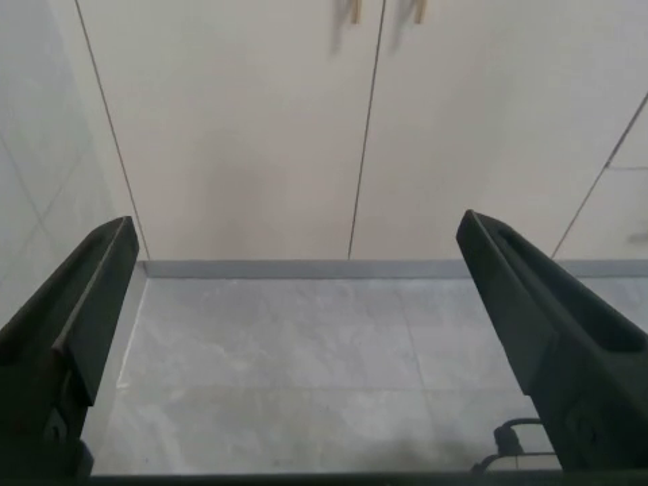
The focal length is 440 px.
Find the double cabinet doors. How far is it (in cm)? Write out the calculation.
Pixel: (362, 122)
Edge pixels: (114, 130), (623, 130)
Span in pixels = 623 − 114 = 509 px
Physical span ≈ 74.9 cm
Depth = focal length × physical span ÷ span in pixels = 440 × 74.9 ÷ 509 = 64.7 cm
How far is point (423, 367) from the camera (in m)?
0.78
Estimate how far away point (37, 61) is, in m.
0.49
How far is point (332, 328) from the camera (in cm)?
82.8
